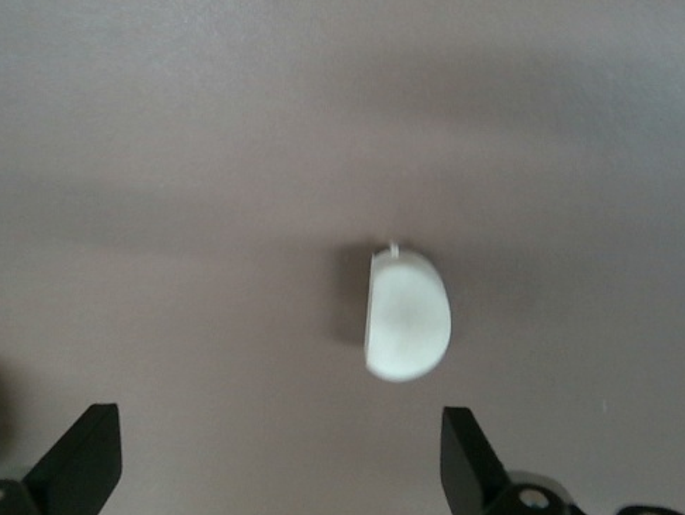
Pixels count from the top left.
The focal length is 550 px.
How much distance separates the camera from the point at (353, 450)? 34.9 cm
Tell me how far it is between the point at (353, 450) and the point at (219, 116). 21.8 cm
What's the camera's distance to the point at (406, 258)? 29.5 cm
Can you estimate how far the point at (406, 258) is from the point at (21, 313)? 23.0 cm
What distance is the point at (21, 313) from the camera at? 31.8 cm
